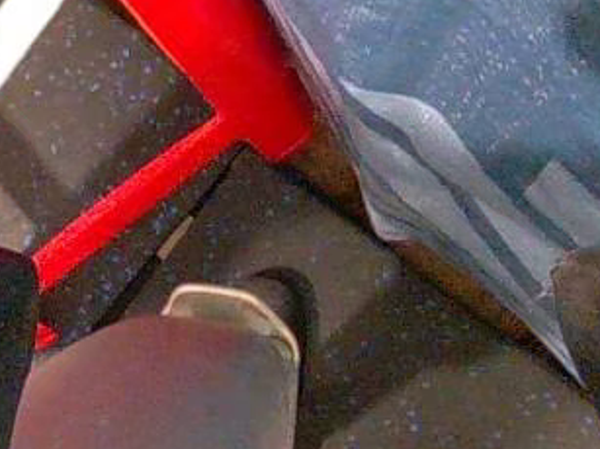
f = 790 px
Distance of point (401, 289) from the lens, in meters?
Estimated at 0.629 meters.
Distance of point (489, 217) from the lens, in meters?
Estimated at 0.319 meters.
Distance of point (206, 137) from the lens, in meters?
Estimated at 0.542 meters.
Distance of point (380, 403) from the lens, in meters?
Estimated at 0.622 meters.
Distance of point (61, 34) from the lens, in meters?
Estimated at 0.678 meters.
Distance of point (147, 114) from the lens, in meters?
Estimated at 0.662 meters.
